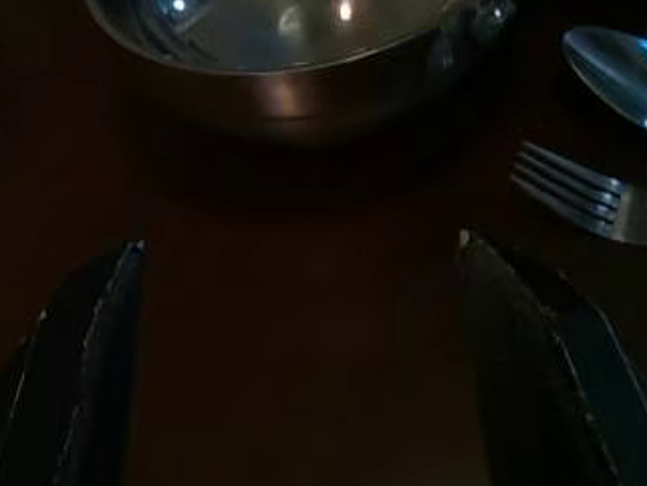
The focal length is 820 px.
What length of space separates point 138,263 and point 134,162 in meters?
0.221

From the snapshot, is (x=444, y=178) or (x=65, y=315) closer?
(x=65, y=315)

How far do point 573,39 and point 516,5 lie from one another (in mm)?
33

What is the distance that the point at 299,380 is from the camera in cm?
25.1

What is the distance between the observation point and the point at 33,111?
34.3 cm

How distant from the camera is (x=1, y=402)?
2.88 inches

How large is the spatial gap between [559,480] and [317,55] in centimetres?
24.6

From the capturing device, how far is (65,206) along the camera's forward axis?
0.308m

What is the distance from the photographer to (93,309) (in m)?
0.084

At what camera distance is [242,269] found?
27.6cm

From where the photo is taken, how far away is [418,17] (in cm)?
30.5

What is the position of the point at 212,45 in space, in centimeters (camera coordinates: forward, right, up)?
(31.5, -4.3, 7.7)

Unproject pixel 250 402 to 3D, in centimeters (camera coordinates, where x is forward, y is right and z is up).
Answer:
(24.9, -2.2, -4.7)

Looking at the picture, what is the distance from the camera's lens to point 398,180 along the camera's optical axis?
0.288 meters

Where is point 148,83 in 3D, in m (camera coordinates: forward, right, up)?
(0.278, -0.061, 0.055)

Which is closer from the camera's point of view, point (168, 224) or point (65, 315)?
point (65, 315)

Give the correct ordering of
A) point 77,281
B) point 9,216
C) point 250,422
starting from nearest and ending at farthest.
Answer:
point 77,281 → point 250,422 → point 9,216

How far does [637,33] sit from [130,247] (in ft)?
0.871

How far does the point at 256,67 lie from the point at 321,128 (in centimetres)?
5.5

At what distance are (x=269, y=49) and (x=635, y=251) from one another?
146 mm

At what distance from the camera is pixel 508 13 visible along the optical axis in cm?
27.4

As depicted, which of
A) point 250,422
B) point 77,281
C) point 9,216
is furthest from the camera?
point 9,216

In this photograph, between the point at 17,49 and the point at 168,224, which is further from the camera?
the point at 17,49
